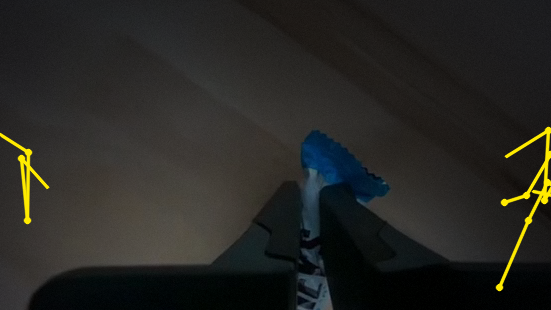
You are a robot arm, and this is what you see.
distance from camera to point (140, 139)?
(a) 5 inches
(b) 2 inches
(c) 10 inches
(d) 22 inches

(a)

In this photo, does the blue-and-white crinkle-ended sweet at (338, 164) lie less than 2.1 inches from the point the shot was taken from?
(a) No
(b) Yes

(a)

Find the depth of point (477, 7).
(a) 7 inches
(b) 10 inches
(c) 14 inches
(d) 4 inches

(d)

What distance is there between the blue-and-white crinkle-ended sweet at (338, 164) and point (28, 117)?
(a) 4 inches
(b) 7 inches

(a)

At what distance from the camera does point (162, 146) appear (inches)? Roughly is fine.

5 inches

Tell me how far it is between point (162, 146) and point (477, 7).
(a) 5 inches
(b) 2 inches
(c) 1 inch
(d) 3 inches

(a)

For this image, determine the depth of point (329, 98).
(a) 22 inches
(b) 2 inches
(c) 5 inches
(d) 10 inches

(c)

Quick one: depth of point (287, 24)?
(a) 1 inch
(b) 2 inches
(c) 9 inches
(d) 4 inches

(d)

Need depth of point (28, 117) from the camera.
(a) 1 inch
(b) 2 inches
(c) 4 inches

(c)

